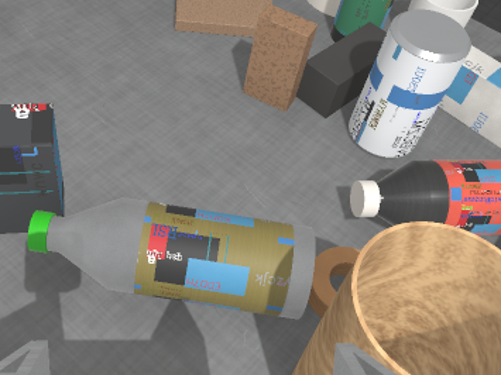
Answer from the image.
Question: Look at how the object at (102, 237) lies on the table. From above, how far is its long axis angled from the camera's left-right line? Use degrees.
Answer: 4

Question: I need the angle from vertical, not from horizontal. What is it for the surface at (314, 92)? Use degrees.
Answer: 0

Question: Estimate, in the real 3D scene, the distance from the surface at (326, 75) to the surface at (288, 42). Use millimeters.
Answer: 54

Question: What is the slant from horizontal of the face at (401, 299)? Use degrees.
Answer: 89

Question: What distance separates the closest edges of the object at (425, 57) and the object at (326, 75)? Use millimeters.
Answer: 15

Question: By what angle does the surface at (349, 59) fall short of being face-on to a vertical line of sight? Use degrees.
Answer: 0

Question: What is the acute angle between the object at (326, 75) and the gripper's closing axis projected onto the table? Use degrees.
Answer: 43

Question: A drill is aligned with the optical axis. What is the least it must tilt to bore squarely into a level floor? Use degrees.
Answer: 40

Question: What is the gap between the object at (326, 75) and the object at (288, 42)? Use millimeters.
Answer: 4

